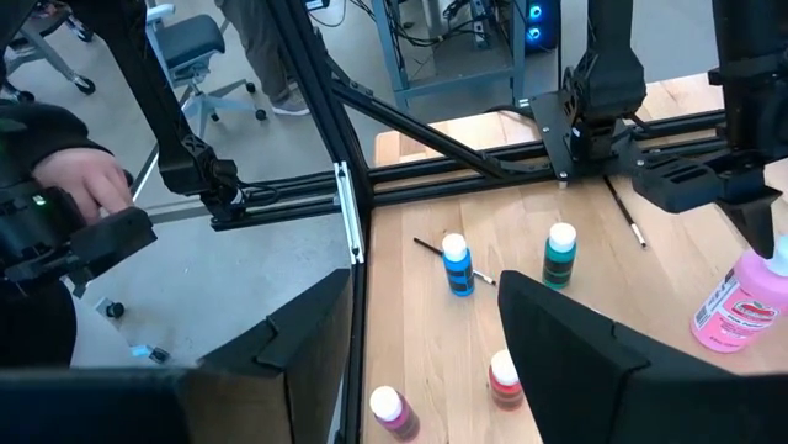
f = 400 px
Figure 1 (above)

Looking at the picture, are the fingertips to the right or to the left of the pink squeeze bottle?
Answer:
left
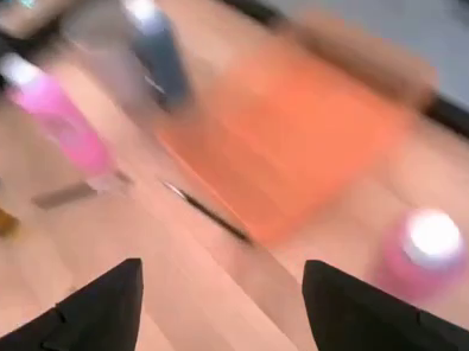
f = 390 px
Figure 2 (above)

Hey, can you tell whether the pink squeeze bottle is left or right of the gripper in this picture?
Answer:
left
